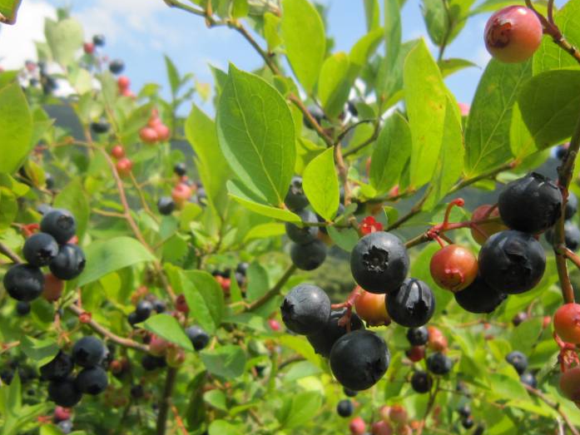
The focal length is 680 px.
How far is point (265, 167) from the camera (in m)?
0.148
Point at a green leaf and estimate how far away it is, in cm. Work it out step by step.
Location: (430, 120)
Edge pixels: (419, 43), (442, 192)
Apparent span = √((442 − 419)² + (192 − 43)²) = 151 px
Physical span ≈ 3.1 cm
Depth = focal length × physical span ÷ apparent span = 680 × 3.1 ÷ 151 = 14.0 cm
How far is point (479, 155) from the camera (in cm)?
14.9
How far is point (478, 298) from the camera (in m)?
0.138
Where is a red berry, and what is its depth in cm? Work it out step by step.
Location: (513, 34)
Edge pixels: (491, 53), (536, 14)
Apparent span = √((536 − 491)² + (53 − 14)²) = 60 px
Physical span ≈ 1.1 cm
Depth = focal length × physical span ÷ apparent span = 680 × 1.1 ÷ 60 = 12.5 cm
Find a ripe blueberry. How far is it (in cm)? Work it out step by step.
Location: (512, 262)
Edge pixels: (479, 260), (546, 264)
Apparent span = √((546 − 479)² + (264 − 260)²) = 67 px
Physical span ≈ 1.2 cm
Depth = focal length × physical span ÷ apparent span = 680 × 1.2 ÷ 67 = 12.2 cm
